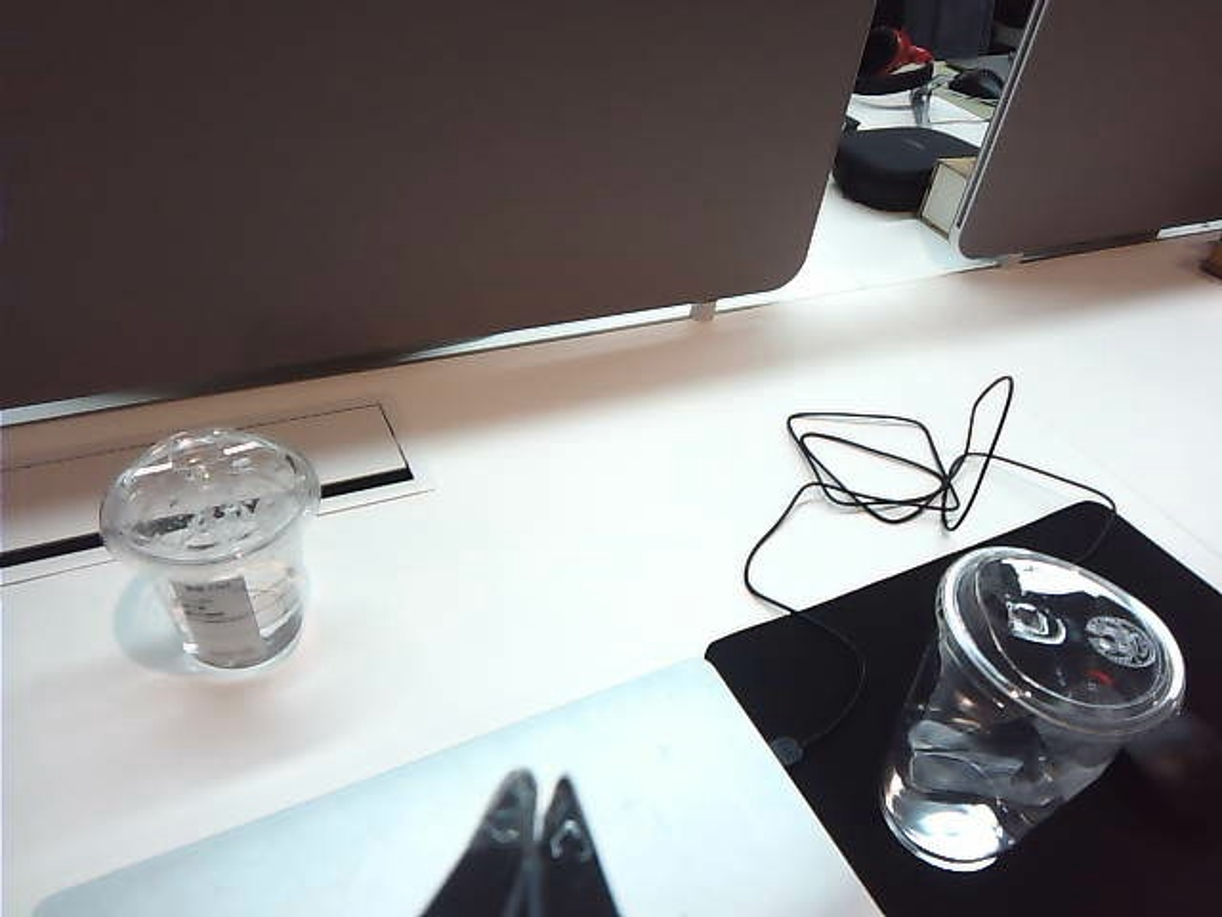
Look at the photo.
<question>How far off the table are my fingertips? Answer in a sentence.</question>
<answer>The drop is 0.316 metres.</answer>
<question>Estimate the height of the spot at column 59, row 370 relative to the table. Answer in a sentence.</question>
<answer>It's 0.045 metres up.</answer>
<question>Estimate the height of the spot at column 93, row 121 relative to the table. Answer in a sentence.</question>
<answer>It's 0.210 metres up.</answer>
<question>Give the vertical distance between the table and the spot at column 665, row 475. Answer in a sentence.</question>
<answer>Its height is 0.000 metres.</answer>
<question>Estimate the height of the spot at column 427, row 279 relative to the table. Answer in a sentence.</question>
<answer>Its height is 0.082 metres.</answer>
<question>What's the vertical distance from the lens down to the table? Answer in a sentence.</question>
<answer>It's 0.406 metres up.</answer>
